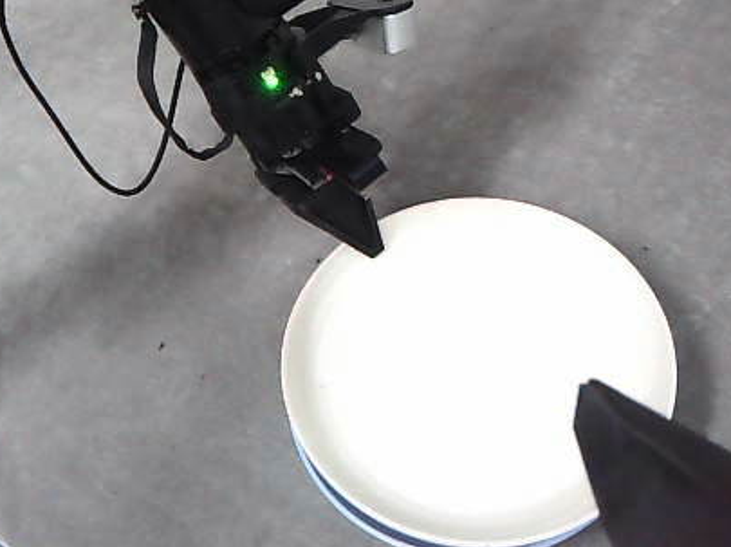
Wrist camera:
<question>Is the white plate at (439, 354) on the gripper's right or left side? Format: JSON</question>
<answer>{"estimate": "right"}</answer>
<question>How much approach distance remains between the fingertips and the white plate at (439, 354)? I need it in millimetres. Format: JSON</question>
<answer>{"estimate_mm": 310}</answer>
